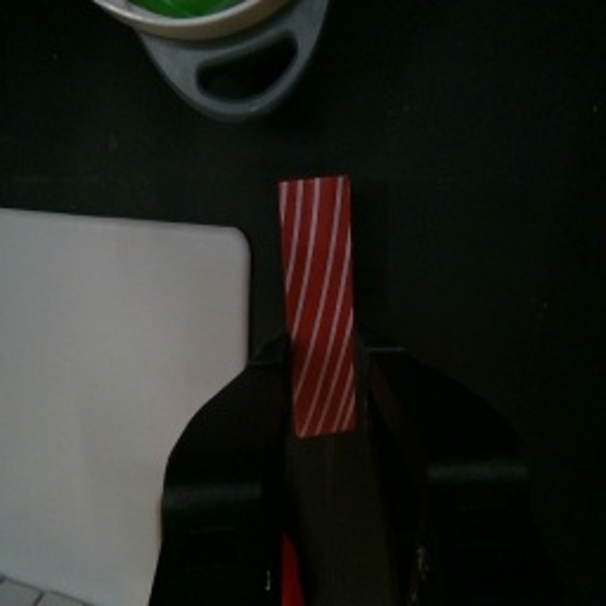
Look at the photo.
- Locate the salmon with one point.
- (316, 285)
